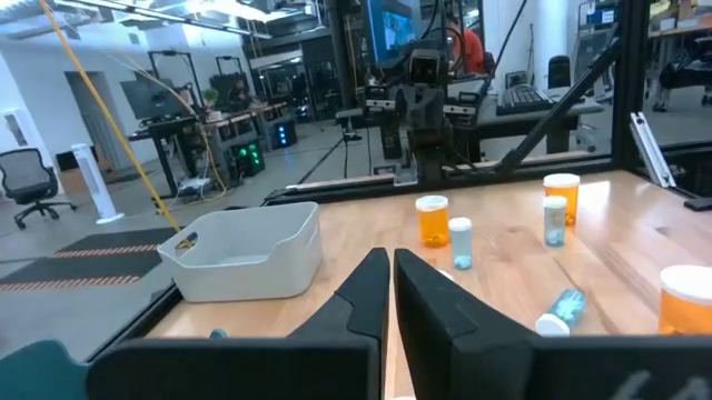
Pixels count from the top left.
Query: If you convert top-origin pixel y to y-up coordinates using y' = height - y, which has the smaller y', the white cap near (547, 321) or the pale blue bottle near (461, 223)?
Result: the white cap
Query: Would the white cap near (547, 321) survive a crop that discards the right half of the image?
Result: no
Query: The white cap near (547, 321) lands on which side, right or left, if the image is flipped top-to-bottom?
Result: right
